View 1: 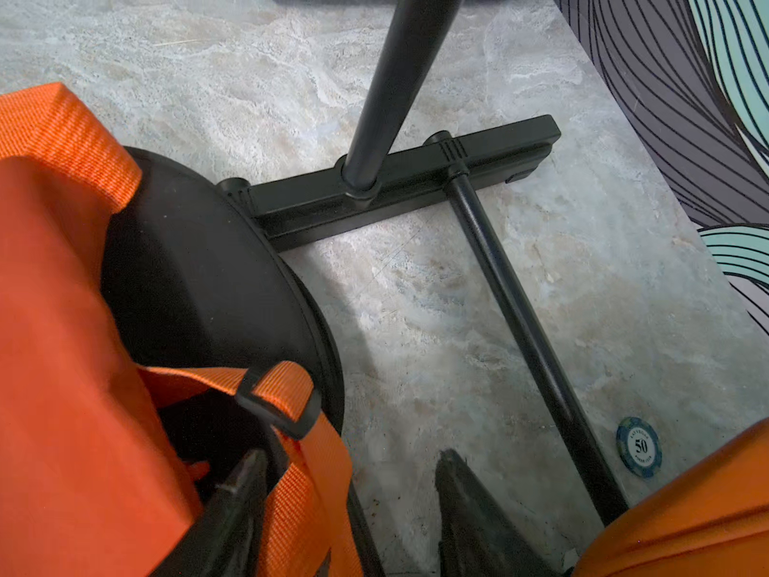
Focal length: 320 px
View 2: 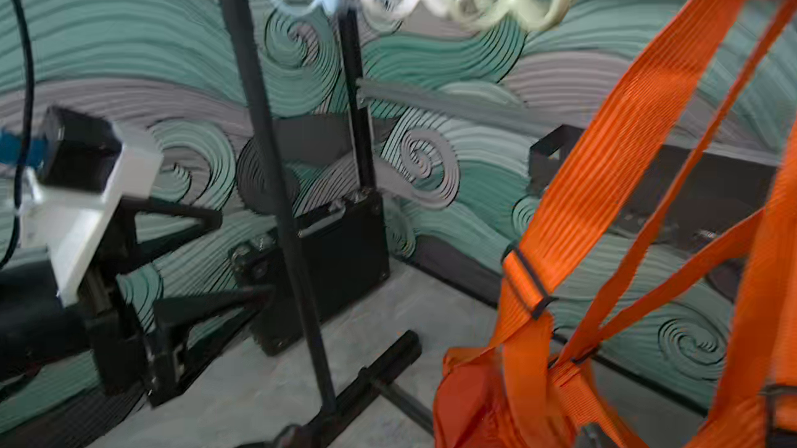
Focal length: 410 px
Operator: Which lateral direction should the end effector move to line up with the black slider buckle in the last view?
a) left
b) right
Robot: b)
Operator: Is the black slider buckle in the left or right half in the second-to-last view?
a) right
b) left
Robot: b)
